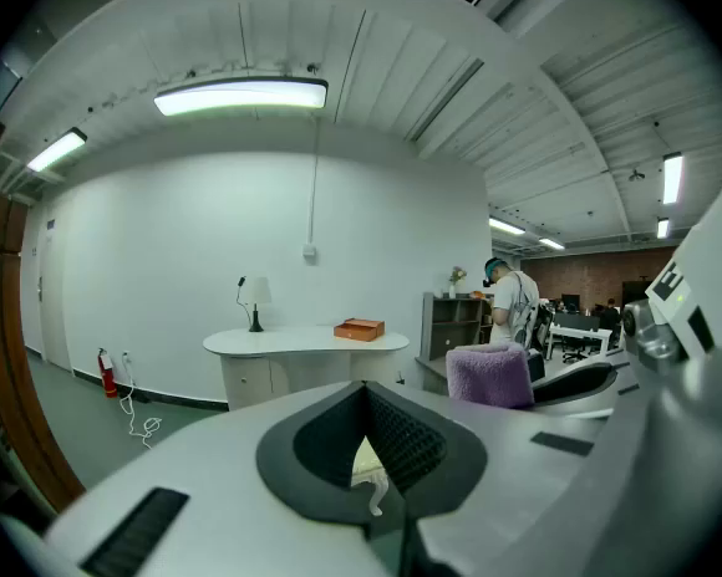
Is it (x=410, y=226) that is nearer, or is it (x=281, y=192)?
(x=281, y=192)

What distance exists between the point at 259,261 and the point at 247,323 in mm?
472

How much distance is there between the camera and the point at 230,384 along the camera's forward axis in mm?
810

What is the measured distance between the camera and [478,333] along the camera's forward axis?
1650 millimetres

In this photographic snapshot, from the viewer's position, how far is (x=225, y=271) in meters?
1.216

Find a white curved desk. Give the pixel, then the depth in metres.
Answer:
(305,342), 0.976 metres

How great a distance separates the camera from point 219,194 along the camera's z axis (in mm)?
1180

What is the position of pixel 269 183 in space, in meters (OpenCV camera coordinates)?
(-0.716, -0.828, 1.284)

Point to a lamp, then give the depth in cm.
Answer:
(253, 299), 106.2 cm

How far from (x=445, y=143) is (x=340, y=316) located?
2.046 metres

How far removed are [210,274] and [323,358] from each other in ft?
3.527

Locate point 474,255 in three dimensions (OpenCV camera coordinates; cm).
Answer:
(118.6, -34.8, 177.2)

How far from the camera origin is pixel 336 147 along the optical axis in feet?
4.645

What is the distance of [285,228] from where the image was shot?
1327 mm

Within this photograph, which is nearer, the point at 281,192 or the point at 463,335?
the point at 281,192

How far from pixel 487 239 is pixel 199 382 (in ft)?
10.172

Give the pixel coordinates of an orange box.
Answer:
(359, 328)

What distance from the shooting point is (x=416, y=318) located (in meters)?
1.604

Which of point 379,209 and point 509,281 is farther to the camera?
point 379,209

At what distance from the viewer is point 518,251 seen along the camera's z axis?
3.986 meters
